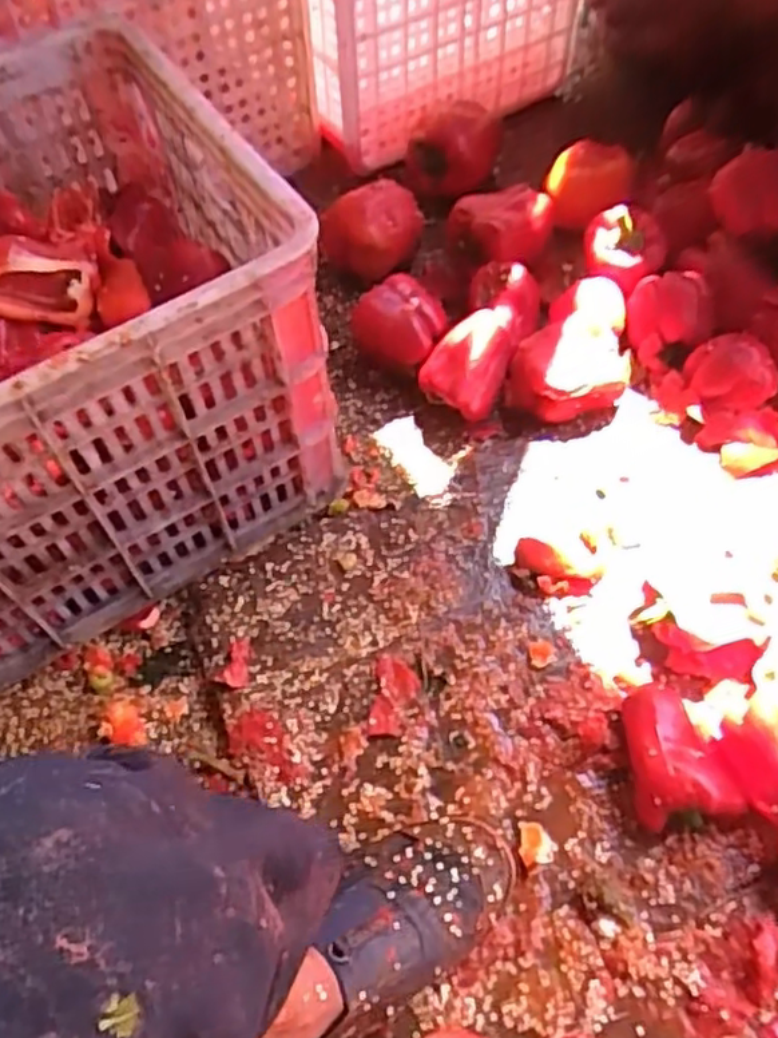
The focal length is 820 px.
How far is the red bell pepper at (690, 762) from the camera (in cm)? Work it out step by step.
Edges: (631, 692), (661, 830)
True size ≈ 10.2 cm
Size in the image = √((661 - 631)² + (830 - 692)²) = 141 px
Distance from the camera = focal length · true size / size in the image = 820 · 10.2 / 141 = 59.3 cm
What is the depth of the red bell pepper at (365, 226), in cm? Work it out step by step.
Edges: (327, 260), (416, 201)
True size ≈ 11.7 cm
Size in the image = √((416 - 327)² + (260 - 201)²) = 107 px
Distance from the camera = focal length · true size / size in the image = 820 · 11.7 / 107 = 89.7 cm
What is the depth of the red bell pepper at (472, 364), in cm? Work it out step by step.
Edges: (506, 306), (447, 407)
True size ≈ 11.4 cm
Size in the image = √((506 - 447)² + (407 - 306)²) = 117 px
Distance from the camera = focal length · true size / size in the image = 820 · 11.4 / 117 = 79.9 cm
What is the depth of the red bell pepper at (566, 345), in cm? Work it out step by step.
Edges: (574, 284), (574, 420)
True size ≈ 13.1 cm
Size in the image = 420 - 284 = 136 px
Distance from the camera = focal length · true size / size in the image = 820 · 13.1 / 136 = 79.0 cm
